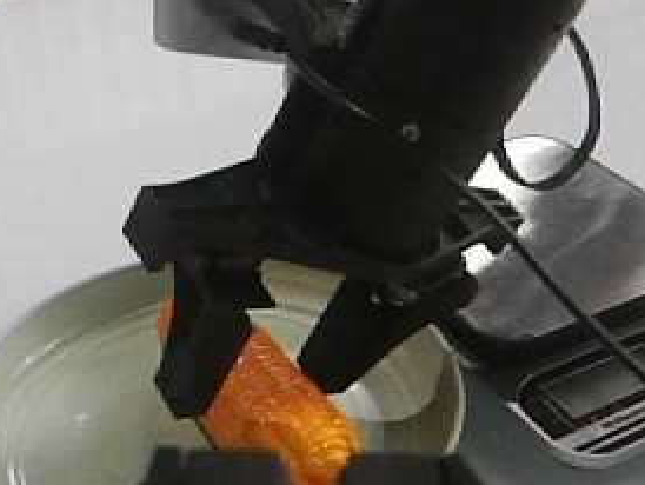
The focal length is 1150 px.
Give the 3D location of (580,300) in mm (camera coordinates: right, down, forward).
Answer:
(107, 24, 482)

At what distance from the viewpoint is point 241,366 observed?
0.432 meters

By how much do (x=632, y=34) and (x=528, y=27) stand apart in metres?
0.509

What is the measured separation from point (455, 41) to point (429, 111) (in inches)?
0.90

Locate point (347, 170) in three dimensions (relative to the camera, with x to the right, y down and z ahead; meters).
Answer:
(0.008, -0.022, 0.354)

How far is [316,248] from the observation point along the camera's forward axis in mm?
361

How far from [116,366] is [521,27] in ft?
0.804

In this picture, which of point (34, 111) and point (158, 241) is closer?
point (158, 241)

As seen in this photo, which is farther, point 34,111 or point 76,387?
point 34,111

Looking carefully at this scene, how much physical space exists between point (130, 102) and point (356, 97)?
41.6 centimetres

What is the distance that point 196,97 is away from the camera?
0.739 meters

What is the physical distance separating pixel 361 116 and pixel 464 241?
77mm

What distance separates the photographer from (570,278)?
0.495 metres

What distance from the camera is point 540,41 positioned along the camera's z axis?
33.9 cm

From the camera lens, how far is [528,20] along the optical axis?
0.331m

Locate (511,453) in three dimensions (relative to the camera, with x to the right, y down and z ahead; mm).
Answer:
(75, 83, 456)

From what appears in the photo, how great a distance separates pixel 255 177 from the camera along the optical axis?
37.0 cm

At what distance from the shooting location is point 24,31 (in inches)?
32.94

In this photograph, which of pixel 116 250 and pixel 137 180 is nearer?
pixel 116 250

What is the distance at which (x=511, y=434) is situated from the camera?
46.2cm

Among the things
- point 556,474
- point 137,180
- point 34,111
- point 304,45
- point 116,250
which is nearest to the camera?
point 304,45

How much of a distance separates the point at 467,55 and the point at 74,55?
1.694ft

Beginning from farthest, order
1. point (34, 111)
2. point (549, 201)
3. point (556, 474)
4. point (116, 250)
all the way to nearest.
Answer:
point (34, 111), point (116, 250), point (549, 201), point (556, 474)
